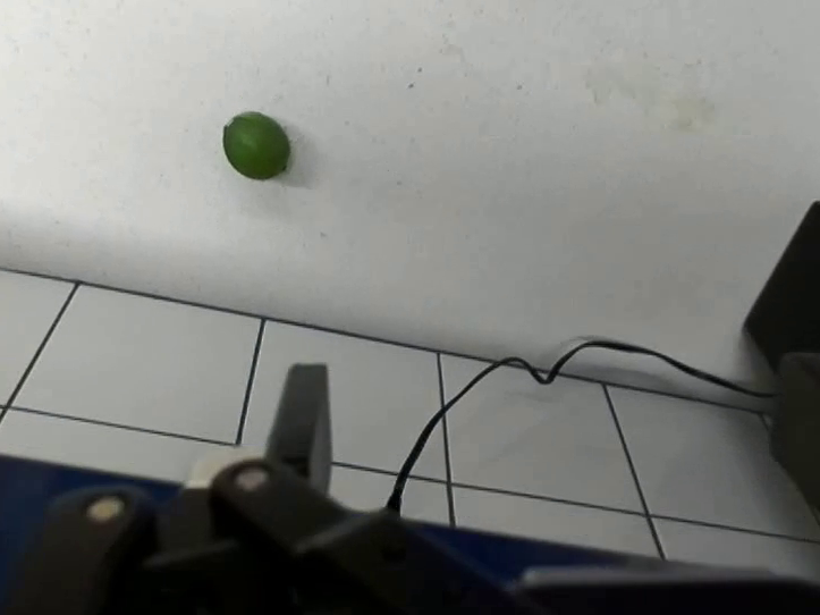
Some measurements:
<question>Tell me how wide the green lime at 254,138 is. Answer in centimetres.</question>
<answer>5.8 cm</answer>
